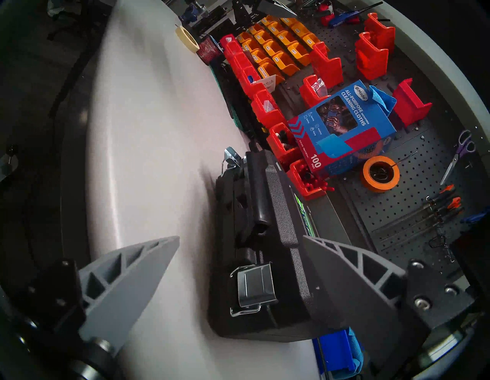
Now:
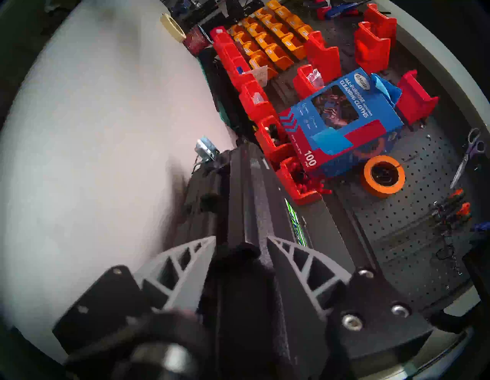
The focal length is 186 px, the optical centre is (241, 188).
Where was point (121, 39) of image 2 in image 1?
[154, 62]
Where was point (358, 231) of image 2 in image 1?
[358, 223]
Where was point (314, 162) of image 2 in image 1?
[319, 164]
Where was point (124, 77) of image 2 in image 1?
[166, 101]
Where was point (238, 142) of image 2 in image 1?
[250, 145]
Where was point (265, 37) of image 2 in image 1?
[272, 44]
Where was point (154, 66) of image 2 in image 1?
[182, 85]
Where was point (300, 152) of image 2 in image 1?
[307, 156]
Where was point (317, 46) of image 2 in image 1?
[321, 57]
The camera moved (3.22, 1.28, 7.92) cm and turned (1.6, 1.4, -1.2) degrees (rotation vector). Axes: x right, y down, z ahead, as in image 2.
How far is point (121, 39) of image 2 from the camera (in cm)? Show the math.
Same point in image 1: (154, 62)
Lens distortion: too large to triangulate
Depth ≈ 27.5 cm
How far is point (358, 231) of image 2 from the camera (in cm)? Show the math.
Same point in image 1: (358, 223)
Lens distortion: too large to triangulate
Depth ≈ 51.4 cm
